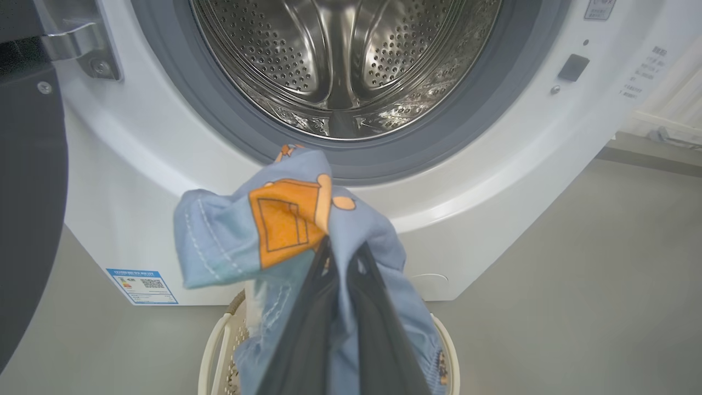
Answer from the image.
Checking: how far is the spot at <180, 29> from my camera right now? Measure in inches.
7.5 inches, roughly.
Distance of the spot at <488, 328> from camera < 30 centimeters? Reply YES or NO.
NO
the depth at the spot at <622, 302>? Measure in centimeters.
Estimated at 62.6 centimeters.
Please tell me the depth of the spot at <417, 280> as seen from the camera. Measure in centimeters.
I'd estimate 47.2 centimeters.
